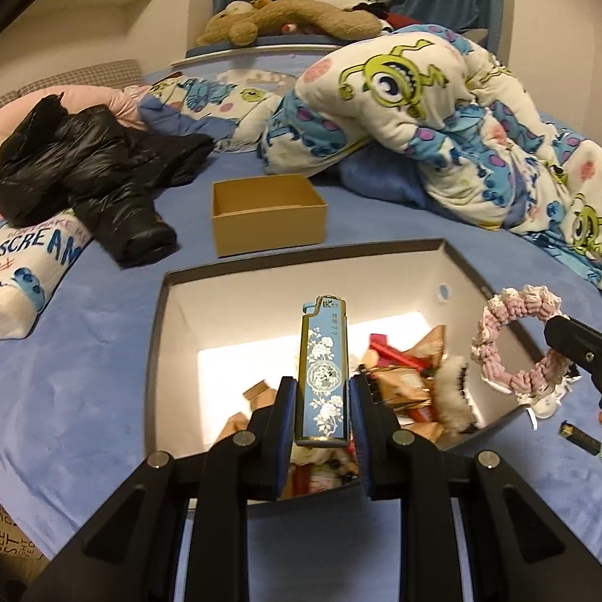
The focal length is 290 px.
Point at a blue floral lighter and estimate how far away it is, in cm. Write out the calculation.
Pixel: (323, 371)
Endpoints: (297, 372), (348, 372)
Span in the image = 348 − 297 = 51 px
Physical span ≈ 2.2 cm
Depth = focal length × physical span / span in the image = 290 × 2.2 / 51 = 12.5 cm
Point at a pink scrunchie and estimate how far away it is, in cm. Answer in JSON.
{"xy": [517, 345], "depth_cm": 22.0}
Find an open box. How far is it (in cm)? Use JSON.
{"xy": [463, 273], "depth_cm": 28.5}
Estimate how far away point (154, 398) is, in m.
0.161
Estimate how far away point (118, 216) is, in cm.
41.1
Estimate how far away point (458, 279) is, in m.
0.293
